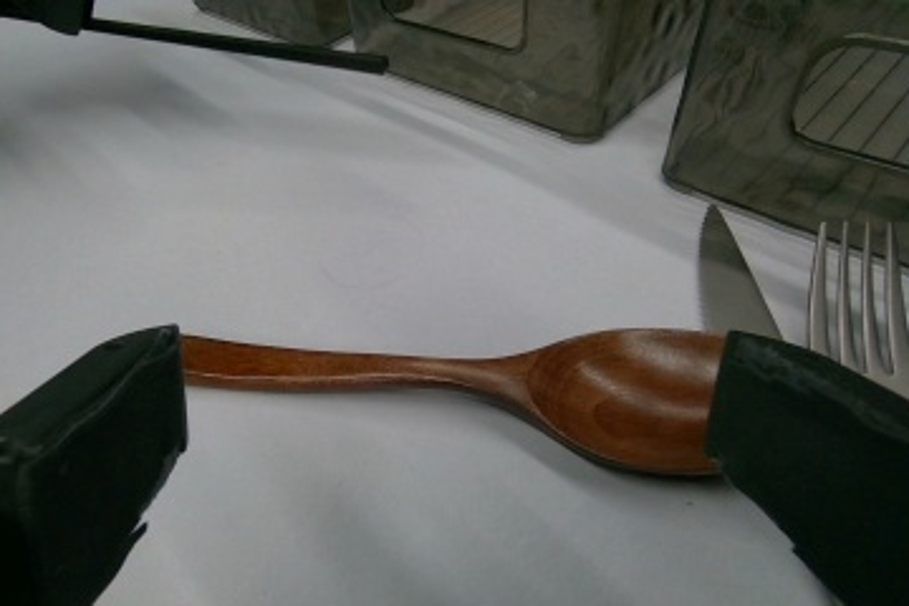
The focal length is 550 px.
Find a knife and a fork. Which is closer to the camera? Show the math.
Knife: at (728, 281), depth ≈ 16.8 cm
Fork: at (867, 349), depth ≈ 14.6 cm
Depths: 14.6 < 16.8
Closer to the camera: fork
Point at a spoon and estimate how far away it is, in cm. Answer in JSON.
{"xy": [460, 380], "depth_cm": 15.0}
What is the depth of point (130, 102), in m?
0.317
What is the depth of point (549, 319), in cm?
17.0
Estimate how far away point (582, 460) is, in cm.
13.9
